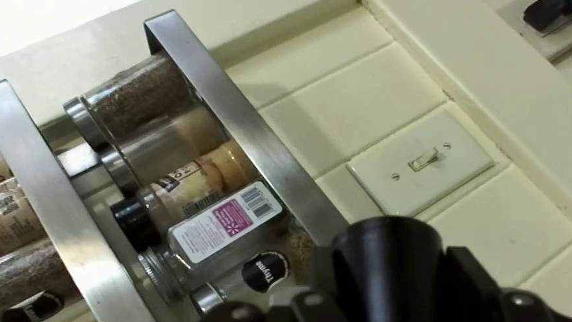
**width of the light switch at (421,162)?**
71 mm

**Looking at this photo, what's the depth of the steel spice shelf at (247,129)?**
311 mm

**Order the thyme jar at (266,271) and the light switch at (421,162) by distance to the camera: which is closest?**
the thyme jar

